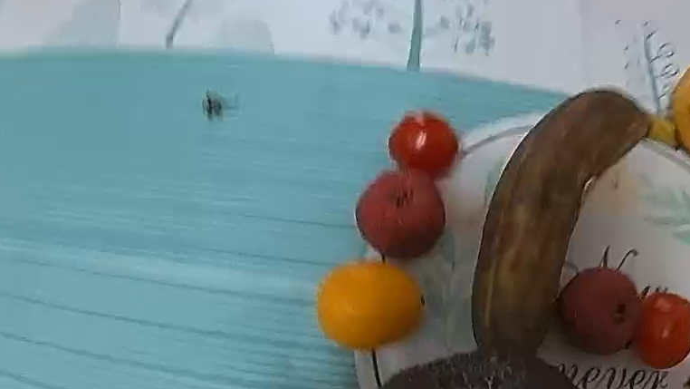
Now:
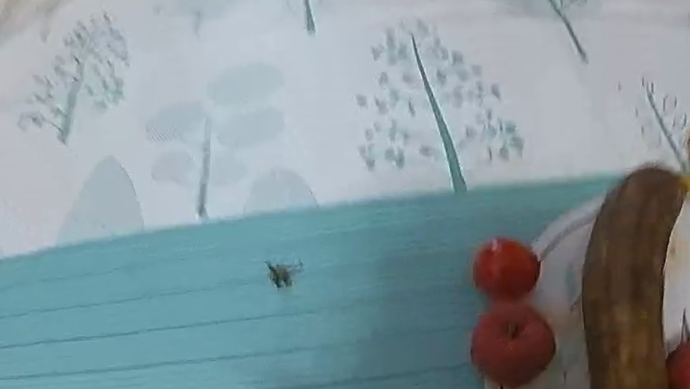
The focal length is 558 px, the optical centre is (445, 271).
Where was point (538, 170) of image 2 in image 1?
[499, 71]
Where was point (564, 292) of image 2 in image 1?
[481, 188]
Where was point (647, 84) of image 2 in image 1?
[649, 29]
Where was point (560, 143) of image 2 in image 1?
[533, 54]
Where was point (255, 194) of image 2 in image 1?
[221, 34]
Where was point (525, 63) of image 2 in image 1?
out of view
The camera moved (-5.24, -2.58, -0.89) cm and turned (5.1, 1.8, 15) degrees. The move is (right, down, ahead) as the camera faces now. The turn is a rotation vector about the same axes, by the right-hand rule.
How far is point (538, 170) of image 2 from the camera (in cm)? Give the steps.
Match in image 1: (499, 71)
Lens distortion: too large to triangulate
Depth by eye ≈ 27.8 cm
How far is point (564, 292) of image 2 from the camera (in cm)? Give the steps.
Match in image 1: (481, 188)
Lens distortion: small
Without the rotation = (481, 188) rotated by (-5.1, -1.8, -15) degrees = (447, 234)
Disparity in x = 447 − 564 = -117 px
Pixels from centre = 447 − 445 = 2 px
Depth = (focal length × move right − pixels from centre × move ahead) ÷ disparity = (558 × (-5.24) − 2 × (-0.89)) ÷ (-117) = (-2923.92 − (-1.78)) ÷ (-117) = -2922.14 ÷ (-117) = 25.0 cm
